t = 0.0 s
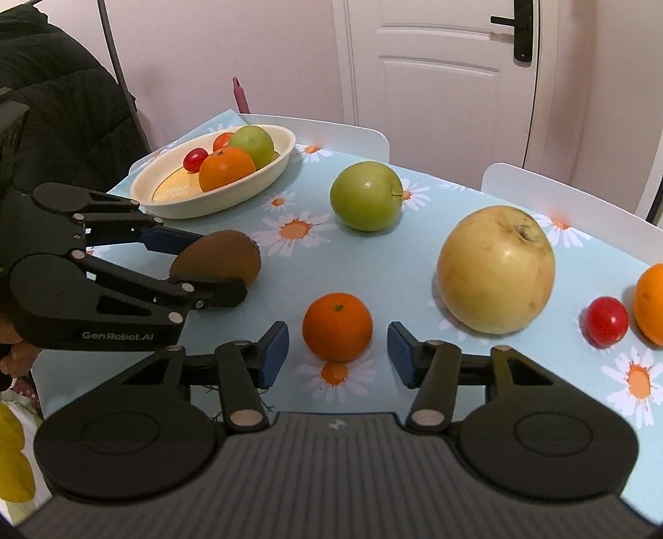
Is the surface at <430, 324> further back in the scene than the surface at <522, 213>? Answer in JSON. {"estimate": true}
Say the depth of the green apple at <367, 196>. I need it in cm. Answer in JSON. {"estimate_cm": 21.2}
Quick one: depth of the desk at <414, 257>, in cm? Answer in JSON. {"estimate_cm": 21.6}
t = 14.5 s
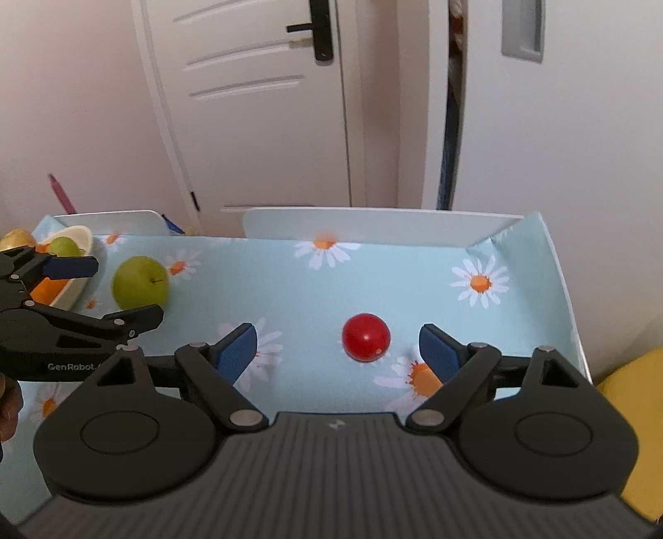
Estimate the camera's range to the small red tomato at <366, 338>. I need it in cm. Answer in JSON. {"estimate_cm": 19.0}
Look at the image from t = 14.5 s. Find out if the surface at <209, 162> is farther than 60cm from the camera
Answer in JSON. {"estimate": true}
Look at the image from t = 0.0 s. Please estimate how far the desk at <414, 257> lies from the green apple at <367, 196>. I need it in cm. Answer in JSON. {"estimate_cm": 5.5}
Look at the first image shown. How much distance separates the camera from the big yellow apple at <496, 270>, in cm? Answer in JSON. {"estimate_cm": 13.3}
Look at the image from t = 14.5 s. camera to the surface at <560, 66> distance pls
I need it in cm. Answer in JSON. {"estimate_cm": 19.7}
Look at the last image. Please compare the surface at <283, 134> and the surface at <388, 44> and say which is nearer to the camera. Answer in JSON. {"estimate": "surface at <388, 44>"}
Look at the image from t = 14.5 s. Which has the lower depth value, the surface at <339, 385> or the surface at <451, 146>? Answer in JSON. {"estimate": "surface at <339, 385>"}
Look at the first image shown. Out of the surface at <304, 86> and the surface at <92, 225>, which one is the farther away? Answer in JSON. {"estimate": "surface at <304, 86>"}
